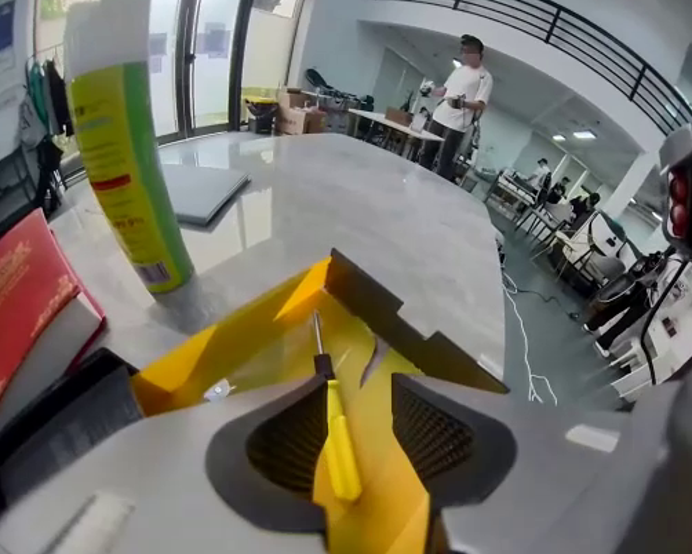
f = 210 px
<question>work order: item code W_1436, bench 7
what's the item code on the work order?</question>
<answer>the item code is W_1436.</answer>
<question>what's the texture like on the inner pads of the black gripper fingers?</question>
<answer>they're covered in a grid of small raised bumps or ridges.</answer>
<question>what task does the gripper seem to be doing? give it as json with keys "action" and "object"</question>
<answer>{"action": "picking up or placing", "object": "screwdriver"}</answer>
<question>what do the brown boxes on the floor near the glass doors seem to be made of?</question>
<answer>cardboard, by the look of it</answer>
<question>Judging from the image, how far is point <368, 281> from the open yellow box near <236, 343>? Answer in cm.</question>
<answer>12.1</answer>
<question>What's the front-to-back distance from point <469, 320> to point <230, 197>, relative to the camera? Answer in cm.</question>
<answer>5.6</answer>
